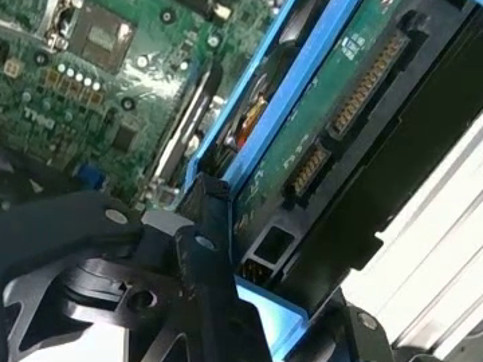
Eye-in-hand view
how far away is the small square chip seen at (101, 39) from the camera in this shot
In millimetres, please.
I'd estimate 405 millimetres.
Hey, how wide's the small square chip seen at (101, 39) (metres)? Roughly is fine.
0.04 metres
